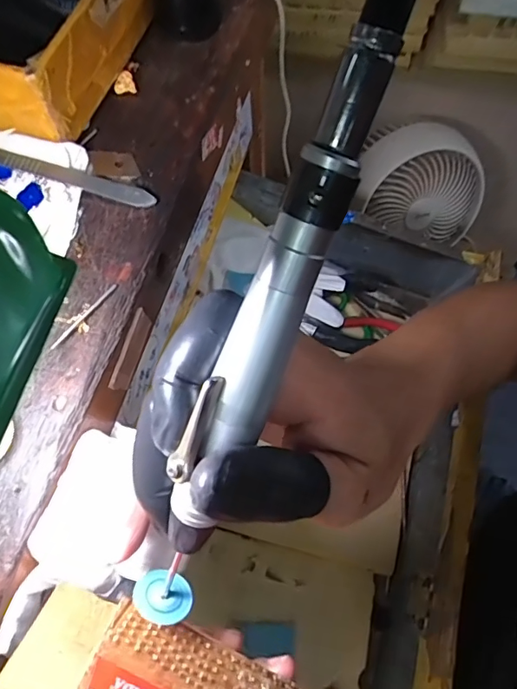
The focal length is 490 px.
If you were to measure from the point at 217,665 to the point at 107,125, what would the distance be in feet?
0.924

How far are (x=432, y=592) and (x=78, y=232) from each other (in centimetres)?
36.0

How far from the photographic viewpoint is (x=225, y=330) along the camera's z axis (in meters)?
0.150

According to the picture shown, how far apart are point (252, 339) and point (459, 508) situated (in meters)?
0.332

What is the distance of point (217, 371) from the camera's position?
14.5 cm

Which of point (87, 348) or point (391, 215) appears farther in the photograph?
point (391, 215)

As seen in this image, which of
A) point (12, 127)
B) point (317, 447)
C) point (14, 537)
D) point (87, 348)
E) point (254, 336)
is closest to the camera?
point (254, 336)

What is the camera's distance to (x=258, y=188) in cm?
48.2

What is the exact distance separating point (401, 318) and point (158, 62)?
1.128ft

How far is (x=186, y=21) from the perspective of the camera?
1.010 feet

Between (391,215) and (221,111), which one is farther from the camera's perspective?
(391,215)

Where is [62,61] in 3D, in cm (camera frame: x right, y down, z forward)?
(-10.0, -14.4, 25.1)

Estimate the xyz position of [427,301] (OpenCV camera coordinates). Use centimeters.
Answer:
(18.9, -4.8, 55.4)

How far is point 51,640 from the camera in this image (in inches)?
7.36

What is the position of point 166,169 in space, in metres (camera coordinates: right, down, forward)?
(-0.052, -0.099, 0.280)

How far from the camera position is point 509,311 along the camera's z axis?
1.093 ft

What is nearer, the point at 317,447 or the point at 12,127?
the point at 317,447

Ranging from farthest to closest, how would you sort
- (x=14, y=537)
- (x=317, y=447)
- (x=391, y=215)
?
1. (x=391, y=215)
2. (x=14, y=537)
3. (x=317, y=447)

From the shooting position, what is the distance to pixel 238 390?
0.144m

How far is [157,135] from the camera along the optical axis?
0.942 ft

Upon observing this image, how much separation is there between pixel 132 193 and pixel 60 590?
7.69 inches

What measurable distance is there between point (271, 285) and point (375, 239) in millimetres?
395

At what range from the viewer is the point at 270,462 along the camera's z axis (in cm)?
15.4
